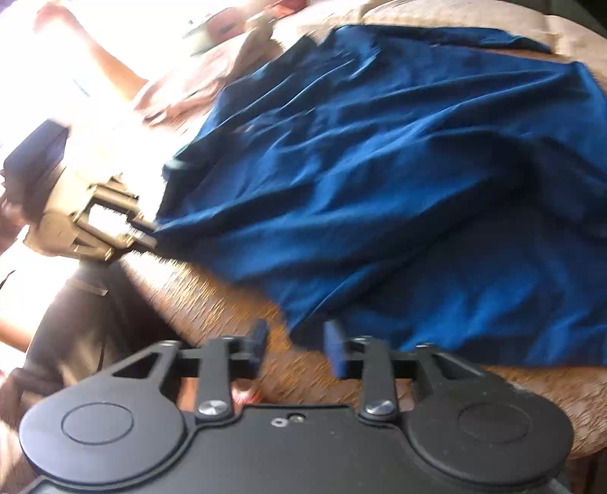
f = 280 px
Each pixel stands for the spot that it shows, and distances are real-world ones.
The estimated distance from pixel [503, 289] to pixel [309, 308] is 157 mm.
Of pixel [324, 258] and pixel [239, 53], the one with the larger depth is pixel [239, 53].
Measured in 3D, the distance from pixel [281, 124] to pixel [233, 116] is 82 mm.
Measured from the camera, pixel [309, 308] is 217 mm away.
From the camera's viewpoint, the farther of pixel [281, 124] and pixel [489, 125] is pixel [281, 124].
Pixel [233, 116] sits 370 mm from the camera.
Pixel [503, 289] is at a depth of 175 mm.
